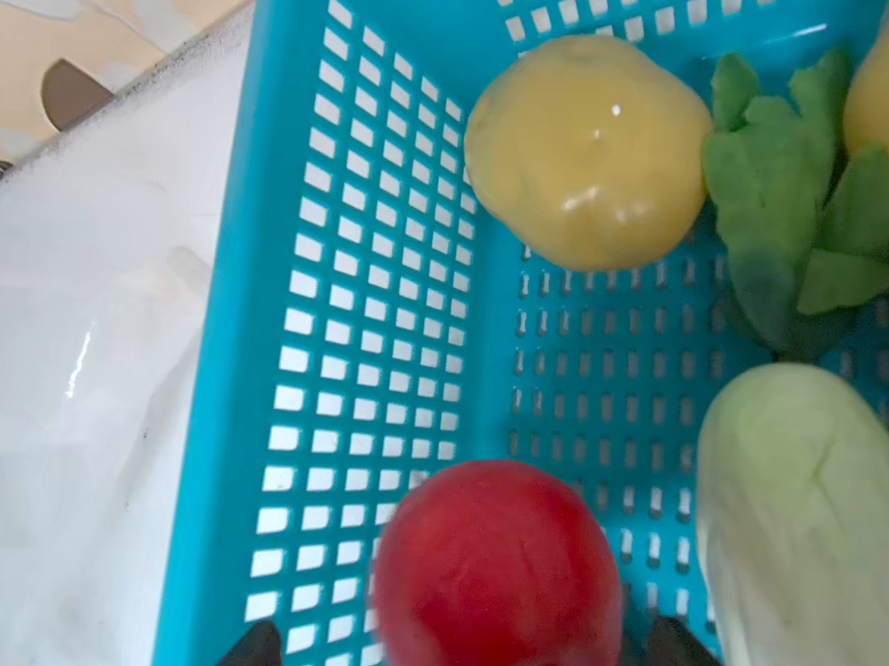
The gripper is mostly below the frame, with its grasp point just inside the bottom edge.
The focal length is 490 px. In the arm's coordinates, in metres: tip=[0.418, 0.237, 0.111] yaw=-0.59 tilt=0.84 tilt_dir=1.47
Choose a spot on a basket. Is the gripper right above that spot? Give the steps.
Basket: at (353, 246)
Spot straight below the gripper: (583, 579)
Error right in the image ≈ -0.050 m
Error up in the image ≈ 0.101 m
Image right, in the arm's axes = (cos(yaw), sin(yaw)) = (cos(-0.59), sin(-0.59)) = (0.831, -0.556)
Image up, in the arm's axes = (-sin(yaw), cos(yaw)) = (0.556, 0.831)
Move = error right * image right + error up * image up = -0.050 * (0.831, -0.556) + 0.101 * (0.556, 0.831) = (0.015, 0.112) m
New position = tip + move = (0.418, 0.237) + (0.015, 0.112) = (0.433, 0.349) m
Length of the move = sqrt(0.015^2 + 0.112^2) = 0.113 m
Lined up (within 0.02 m)? 0.113 >= 0.02, so no
